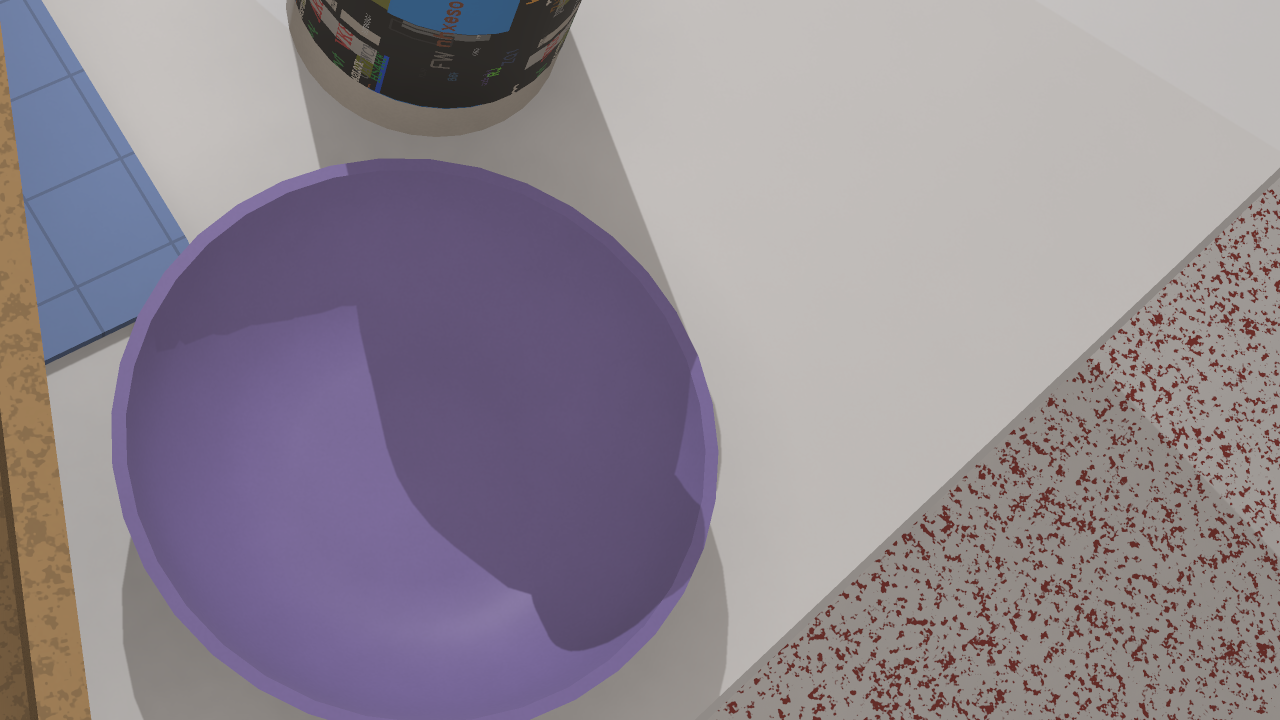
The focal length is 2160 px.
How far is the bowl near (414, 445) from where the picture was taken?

About 49.2 centimetres.

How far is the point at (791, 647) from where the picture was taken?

About 138.6 centimetres.

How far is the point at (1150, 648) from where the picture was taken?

About 144.7 centimetres.

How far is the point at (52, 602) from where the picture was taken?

About 29.5 centimetres.

